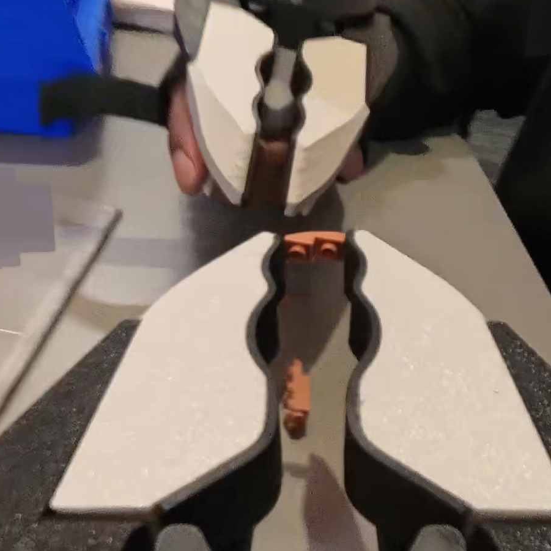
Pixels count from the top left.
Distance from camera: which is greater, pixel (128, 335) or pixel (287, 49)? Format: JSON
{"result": "pixel (287, 49)"}

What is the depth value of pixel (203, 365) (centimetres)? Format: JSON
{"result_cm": 8.5}

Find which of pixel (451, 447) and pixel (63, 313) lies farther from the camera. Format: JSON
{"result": "pixel (63, 313)"}

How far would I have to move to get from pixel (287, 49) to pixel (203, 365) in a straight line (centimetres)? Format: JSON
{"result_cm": 18.0}

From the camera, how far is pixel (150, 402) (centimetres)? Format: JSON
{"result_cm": 7.9}

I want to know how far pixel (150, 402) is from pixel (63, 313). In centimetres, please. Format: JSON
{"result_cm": 16.4}

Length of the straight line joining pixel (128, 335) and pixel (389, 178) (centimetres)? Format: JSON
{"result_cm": 29.7}

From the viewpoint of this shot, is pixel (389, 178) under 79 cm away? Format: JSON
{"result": true}

